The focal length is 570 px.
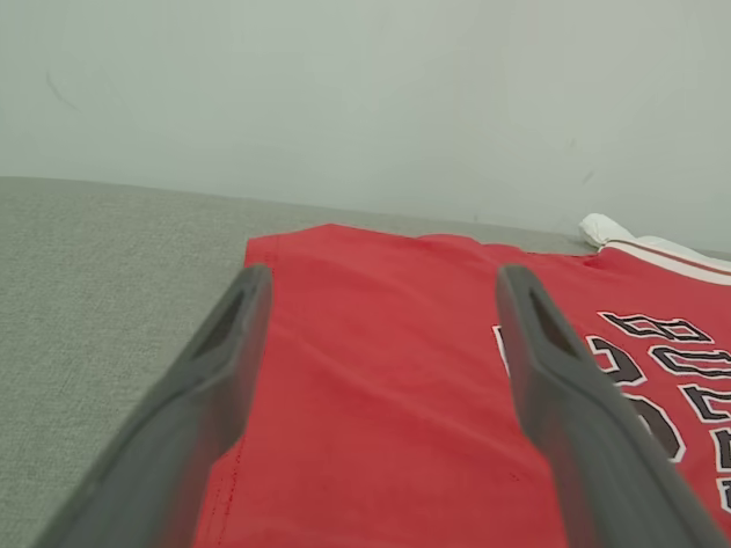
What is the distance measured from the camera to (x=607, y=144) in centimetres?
61.6

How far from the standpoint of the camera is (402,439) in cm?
24.6

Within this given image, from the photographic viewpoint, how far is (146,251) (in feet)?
1.16

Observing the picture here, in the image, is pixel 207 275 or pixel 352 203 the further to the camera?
pixel 352 203

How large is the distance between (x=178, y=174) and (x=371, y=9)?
264mm

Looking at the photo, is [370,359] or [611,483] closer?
[611,483]

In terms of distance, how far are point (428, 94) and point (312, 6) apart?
0.14 m

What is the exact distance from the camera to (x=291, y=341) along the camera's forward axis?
28.3cm

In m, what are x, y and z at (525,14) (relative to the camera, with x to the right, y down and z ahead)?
(0.155, -0.254, 0.530)

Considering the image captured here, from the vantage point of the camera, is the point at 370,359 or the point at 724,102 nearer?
the point at 370,359

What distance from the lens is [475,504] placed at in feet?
0.74

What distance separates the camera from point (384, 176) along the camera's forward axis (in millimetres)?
618

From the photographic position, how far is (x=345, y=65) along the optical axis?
54.9cm

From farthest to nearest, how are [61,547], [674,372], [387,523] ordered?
[674,372], [387,523], [61,547]

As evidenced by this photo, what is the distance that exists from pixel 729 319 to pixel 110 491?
405 millimetres

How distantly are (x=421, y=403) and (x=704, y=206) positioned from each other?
22.65 inches

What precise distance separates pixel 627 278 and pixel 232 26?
41.3 centimetres

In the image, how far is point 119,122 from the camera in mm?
567

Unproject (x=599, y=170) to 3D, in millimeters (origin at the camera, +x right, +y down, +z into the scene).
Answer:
(266, -118, 634)

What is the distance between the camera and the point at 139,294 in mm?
313

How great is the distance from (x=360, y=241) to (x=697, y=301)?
0.24m

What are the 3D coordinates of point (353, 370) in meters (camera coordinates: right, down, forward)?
(-0.006, 0.046, 0.276)

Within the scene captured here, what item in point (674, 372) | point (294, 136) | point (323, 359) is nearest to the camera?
point (323, 359)
